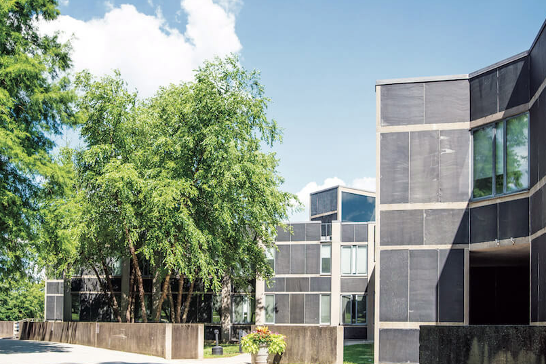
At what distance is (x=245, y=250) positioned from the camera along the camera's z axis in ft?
115

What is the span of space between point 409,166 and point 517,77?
437 cm

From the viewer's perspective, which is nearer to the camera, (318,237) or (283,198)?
(283,198)

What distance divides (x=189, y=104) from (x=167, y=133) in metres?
1.90

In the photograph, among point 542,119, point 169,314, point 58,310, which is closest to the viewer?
point 542,119

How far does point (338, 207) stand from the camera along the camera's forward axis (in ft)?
228

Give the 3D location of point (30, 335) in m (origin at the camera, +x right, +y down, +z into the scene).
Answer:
(-14.45, 9.15, 40.89)

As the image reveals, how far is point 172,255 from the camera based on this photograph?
3054 centimetres

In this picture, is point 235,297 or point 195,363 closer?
point 195,363

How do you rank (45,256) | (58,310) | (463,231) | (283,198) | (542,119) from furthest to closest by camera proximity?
(58,310) → (283,198) → (45,256) → (463,231) → (542,119)

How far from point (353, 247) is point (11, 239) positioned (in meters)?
31.2

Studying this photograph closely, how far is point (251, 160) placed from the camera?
108 feet

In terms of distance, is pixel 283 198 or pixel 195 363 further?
pixel 283 198

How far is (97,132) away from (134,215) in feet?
17.6

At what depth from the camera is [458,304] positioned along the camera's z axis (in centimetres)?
2202

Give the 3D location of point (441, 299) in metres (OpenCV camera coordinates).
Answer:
(5.37, 3.75, 22.22)

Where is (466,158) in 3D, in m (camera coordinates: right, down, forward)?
(6.27, -0.74, 22.60)

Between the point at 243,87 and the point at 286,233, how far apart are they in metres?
19.7

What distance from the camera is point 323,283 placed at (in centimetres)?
5102

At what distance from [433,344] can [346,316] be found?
38758mm

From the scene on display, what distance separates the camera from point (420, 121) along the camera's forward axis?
76.0ft

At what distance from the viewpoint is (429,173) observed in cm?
2292

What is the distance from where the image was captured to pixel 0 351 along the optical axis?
989 inches
